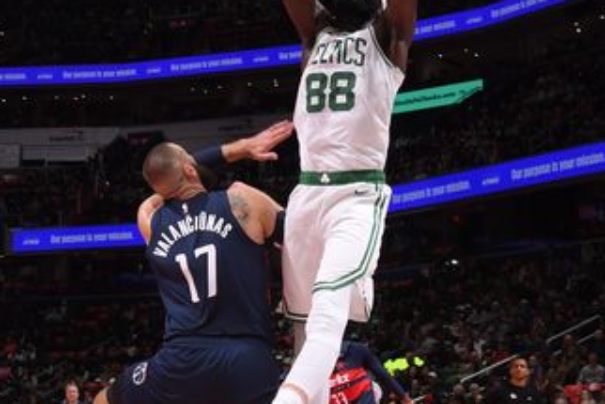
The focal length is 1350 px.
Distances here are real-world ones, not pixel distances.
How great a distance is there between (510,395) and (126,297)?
28.5m

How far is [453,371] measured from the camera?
2714cm

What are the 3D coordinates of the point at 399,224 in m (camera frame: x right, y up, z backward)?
(2.74, -0.64, -38.52)

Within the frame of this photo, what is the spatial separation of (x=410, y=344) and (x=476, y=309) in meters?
1.74

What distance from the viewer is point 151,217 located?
239 inches

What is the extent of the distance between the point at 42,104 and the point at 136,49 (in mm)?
4588

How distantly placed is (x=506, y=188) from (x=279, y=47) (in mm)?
9972

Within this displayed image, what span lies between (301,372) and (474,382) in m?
19.5

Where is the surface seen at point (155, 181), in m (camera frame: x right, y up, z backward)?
(-0.65, 0.09, -5.94)

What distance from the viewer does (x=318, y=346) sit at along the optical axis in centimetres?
587

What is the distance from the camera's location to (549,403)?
22705 millimetres

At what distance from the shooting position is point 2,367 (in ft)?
123

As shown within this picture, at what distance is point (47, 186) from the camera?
42.4 metres

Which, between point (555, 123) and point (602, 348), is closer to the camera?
point (602, 348)

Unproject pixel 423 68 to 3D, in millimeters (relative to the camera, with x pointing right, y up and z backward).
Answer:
(3522, 3887, -39422)

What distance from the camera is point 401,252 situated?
36975 millimetres

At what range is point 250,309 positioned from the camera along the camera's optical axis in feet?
19.0

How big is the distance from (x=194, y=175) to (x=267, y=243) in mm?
466

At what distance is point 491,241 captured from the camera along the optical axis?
36004 mm
